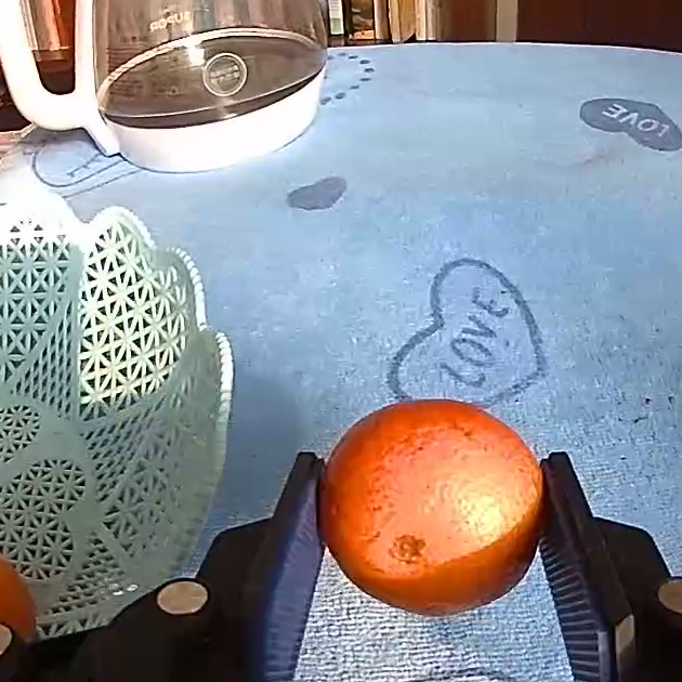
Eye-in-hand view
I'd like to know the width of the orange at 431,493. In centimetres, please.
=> approximately 3.6 cm
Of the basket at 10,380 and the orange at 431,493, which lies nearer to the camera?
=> the orange
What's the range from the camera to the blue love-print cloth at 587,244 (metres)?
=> approximately 0.302 m
